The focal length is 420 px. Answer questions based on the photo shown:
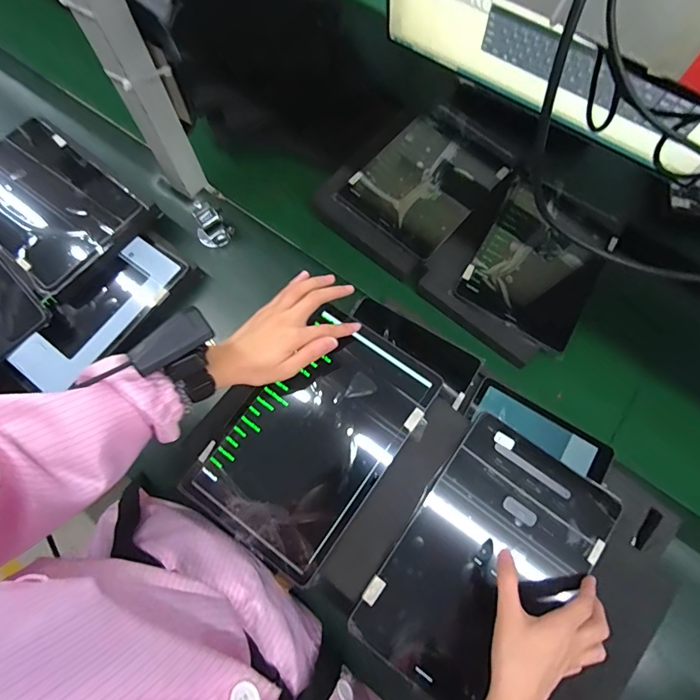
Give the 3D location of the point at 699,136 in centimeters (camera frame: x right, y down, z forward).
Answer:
(40.3, -24.5, 47.9)

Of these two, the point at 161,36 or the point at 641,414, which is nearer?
the point at 161,36

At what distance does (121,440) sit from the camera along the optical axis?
1.106 feet

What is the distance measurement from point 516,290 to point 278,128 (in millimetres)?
452

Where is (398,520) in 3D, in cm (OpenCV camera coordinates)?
(4.8, 17.0, 41.3)

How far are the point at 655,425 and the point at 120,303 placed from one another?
928 millimetres

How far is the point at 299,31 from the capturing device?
60.2 cm

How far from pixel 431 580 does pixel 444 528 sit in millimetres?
50

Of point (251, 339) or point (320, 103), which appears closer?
point (251, 339)

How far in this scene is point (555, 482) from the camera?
42.0 centimetres

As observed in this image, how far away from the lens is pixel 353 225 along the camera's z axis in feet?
1.90

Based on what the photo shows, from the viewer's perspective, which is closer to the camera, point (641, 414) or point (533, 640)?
point (533, 640)

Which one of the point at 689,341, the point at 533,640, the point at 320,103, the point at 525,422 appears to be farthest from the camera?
the point at 689,341

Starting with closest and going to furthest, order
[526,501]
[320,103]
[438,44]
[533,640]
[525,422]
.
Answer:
[533,640] → [526,501] → [525,422] → [438,44] → [320,103]

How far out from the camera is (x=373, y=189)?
591 millimetres

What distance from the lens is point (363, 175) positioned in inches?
23.37

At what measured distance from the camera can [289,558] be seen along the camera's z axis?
1.323ft

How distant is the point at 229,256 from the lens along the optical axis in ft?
2.06

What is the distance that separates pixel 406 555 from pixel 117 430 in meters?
0.28

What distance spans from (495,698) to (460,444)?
202 mm

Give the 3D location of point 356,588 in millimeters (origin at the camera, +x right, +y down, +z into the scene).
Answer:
(7, 228, 399)

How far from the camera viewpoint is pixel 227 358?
38.5cm

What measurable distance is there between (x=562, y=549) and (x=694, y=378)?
1.954 feet
